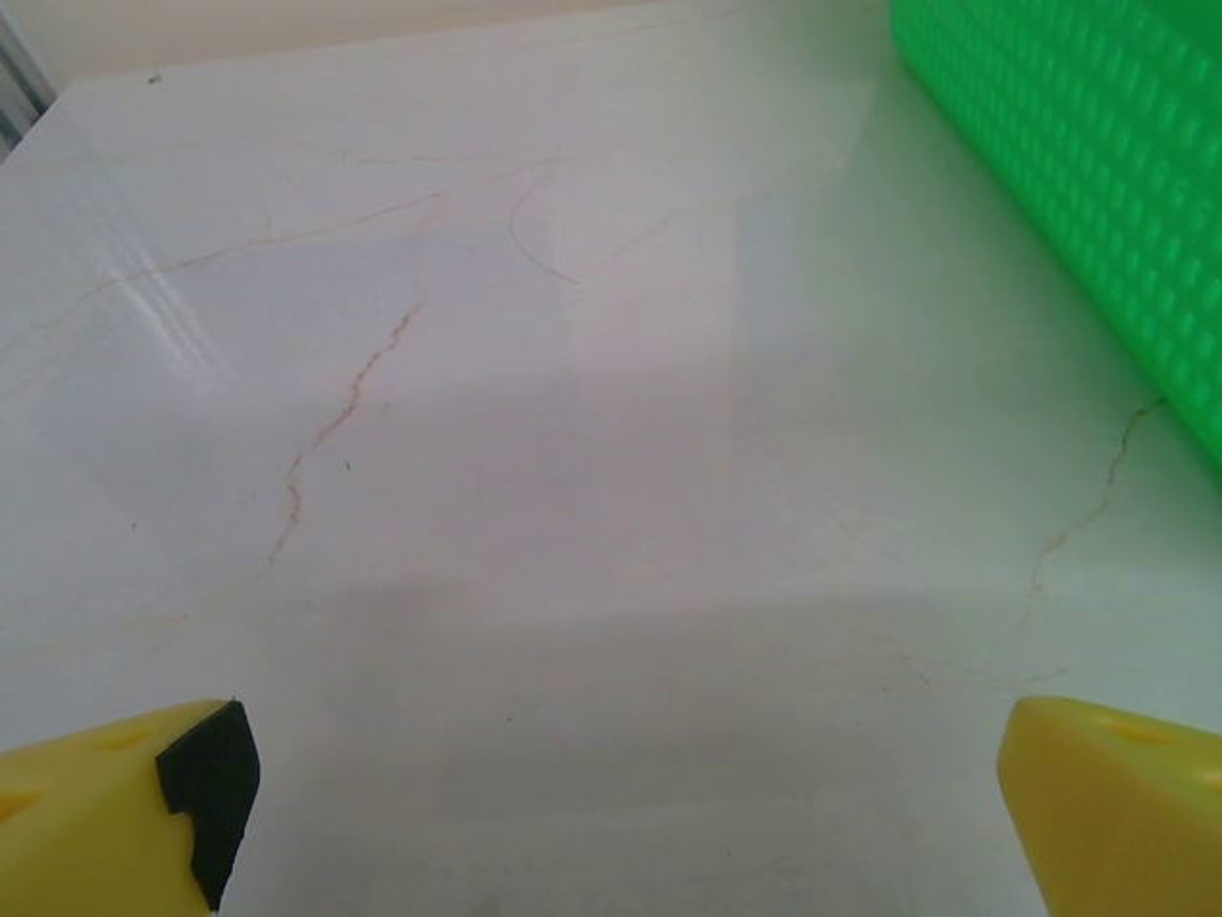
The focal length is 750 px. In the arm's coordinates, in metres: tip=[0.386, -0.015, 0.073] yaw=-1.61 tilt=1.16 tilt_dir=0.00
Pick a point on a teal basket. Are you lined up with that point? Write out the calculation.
Teal basket: pixel (1089, 100)
Going straight down, the gripper lands at: (650, 851)
Gap right in the image ≈ 0.116 m
Gap up in the image ≈ 0.152 m
Image right, in the arm's axes = (cos(yaw), sin(yaw)) = (cos(-1.61), sin(-1.61)) = (-0.039, -0.999)
Image up, in the arm's axes = (-sin(yaw), cos(yaw)) = (0.999, -0.039)
Move = gap right × image right + gap up × image up = 0.116 × (-0.039, -0.999) + 0.152 × (0.999, -0.039) = (0.147, -0.122) m
Target = tip + move = (0.386, -0.015) + (0.147, -0.122) = (0.533, -0.137) m
Distance to move = √(0.147² + (-0.122)²) = 0.191 m
Lined up (within 0.02 m)? 0.191 ≥ 0.02, so no
